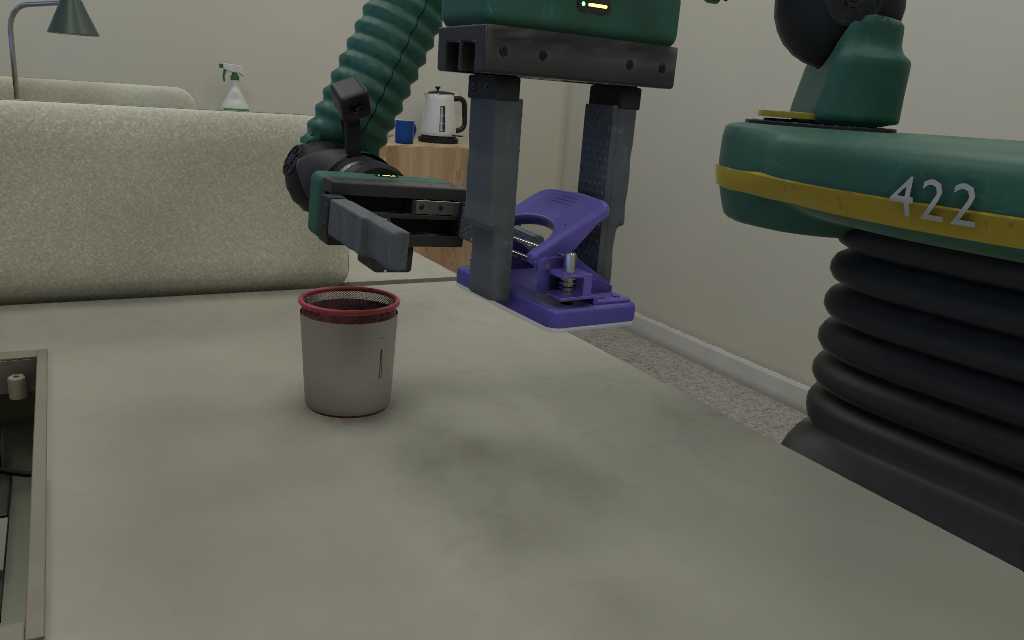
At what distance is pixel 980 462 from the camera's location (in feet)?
1.994

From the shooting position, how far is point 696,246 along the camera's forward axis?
331.7cm

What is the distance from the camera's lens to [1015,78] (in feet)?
7.122

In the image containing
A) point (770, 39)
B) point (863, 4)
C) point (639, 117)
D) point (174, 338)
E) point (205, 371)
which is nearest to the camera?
point (863, 4)

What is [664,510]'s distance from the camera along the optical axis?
1.895 ft

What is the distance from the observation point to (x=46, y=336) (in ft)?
2.780

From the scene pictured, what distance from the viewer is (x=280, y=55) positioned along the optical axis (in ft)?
10.986

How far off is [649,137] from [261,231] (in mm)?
2731

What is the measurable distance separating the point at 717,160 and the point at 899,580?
9.319 ft

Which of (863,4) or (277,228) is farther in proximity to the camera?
(277,228)

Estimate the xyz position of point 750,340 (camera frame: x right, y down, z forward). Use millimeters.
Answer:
(925, 80, 3091)

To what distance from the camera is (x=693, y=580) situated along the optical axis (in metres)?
0.495

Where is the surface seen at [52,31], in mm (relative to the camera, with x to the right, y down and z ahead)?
(-1045, -656, 1812)

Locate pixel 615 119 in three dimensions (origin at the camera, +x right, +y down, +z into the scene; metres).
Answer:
(0.052, -0.102, 0.404)

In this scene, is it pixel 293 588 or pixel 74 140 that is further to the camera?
pixel 74 140

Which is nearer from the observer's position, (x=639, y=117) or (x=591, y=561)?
(x=591, y=561)

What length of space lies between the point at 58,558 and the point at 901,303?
62.6 cm

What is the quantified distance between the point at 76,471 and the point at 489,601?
325mm

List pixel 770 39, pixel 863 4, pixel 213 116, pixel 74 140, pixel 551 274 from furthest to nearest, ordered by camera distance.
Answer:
pixel 770 39
pixel 213 116
pixel 74 140
pixel 863 4
pixel 551 274

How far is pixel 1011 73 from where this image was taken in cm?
217.9

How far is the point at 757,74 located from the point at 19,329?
8.897 feet

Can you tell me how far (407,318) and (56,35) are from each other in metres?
2.703

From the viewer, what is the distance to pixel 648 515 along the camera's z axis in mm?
569
